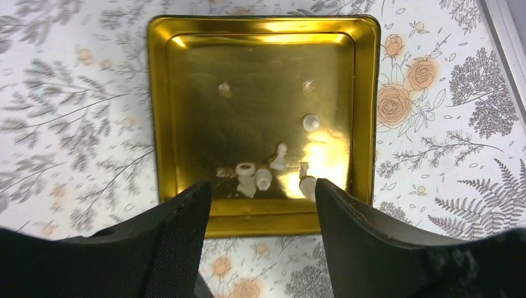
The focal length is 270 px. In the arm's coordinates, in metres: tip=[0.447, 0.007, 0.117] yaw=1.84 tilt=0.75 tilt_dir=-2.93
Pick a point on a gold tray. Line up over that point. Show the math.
Gold tray: at (247, 72)
Going straight down, the gripper lands at: (260, 157)
Gap right in the picture: about -0.011 m
Gap up in the picture: about 0.078 m
Picture right, in the arm's axes = (cos(yaw), sin(yaw)) = (cos(1.84), sin(1.84)) = (-0.266, 0.964)
Picture up, in the arm's axes = (-sin(yaw), cos(yaw)) = (-0.964, -0.266)
Move = gap right * picture right + gap up * picture up = -0.011 * (-0.266, 0.964) + 0.078 * (-0.964, -0.266) = (-0.072, -0.031) m
Goal = tip + move = (0.447, 0.007) + (-0.072, -0.031) = (0.375, -0.024) m
Length of the move = sqrt((-0.072)^2 + (-0.031)^2) = 0.078 m
Lined up before the move (within 0.02 m)? 0.078 >= 0.02, so no
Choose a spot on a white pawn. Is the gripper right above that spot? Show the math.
White pawn: at (278, 162)
Going straight down, the gripper lands at: (260, 157)
Gap right in the picture: about 0.018 m
Gap up in the picture: about -0.006 m
Picture right, in the arm's axes = (cos(yaw), sin(yaw)) = (cos(1.84), sin(1.84)) = (-0.266, 0.964)
Picture up, in the arm's axes = (-sin(yaw), cos(yaw)) = (-0.964, -0.266)
Move = gap right * picture right + gap up * picture up = 0.018 * (-0.266, 0.964) + (-0.006) * (-0.964, -0.266) = (0.001, 0.019) m
Goal = tip + move = (0.447, 0.007) + (0.001, 0.019) = (0.448, 0.026) m
Length of the move = sqrt(0.001^2 + 0.019^2) = 0.019 m
Lined up (within 0.02 m)? 0.019 < 0.02, so yes
